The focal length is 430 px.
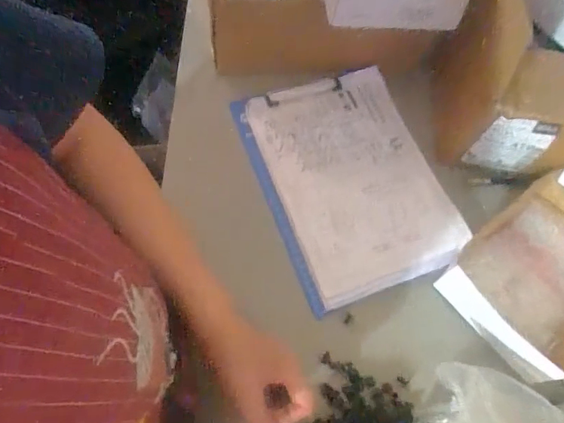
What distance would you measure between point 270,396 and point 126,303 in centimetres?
19.1

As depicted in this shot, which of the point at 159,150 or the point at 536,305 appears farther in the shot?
the point at 159,150

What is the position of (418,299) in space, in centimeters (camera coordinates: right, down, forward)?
(16.5, 10.6, 51.7)

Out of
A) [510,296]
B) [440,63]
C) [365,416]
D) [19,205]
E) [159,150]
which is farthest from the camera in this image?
[159,150]

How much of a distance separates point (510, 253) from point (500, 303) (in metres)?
0.070

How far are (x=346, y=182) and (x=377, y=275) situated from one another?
129 mm

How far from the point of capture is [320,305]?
50.2 cm

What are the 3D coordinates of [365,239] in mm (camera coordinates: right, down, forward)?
(105, 36, 541)

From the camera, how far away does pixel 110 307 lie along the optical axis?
24.5cm

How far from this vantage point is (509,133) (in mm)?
511

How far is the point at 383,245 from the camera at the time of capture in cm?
53.9

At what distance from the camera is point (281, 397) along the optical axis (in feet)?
1.287

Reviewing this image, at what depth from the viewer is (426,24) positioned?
0.485 metres

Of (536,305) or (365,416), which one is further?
(536,305)

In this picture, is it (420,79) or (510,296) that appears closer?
(510,296)

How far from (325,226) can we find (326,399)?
20.0cm

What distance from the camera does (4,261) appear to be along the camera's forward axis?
0.182 metres

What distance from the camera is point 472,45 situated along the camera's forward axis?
57.8 centimetres

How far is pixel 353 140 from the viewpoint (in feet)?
1.931

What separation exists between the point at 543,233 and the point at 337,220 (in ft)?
0.889

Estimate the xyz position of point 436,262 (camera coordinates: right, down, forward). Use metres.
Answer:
(0.190, 0.063, 0.526)

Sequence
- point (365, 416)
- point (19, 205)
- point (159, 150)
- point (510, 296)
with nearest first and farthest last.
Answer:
point (19, 205) < point (365, 416) < point (510, 296) < point (159, 150)

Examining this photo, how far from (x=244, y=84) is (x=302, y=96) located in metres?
0.083
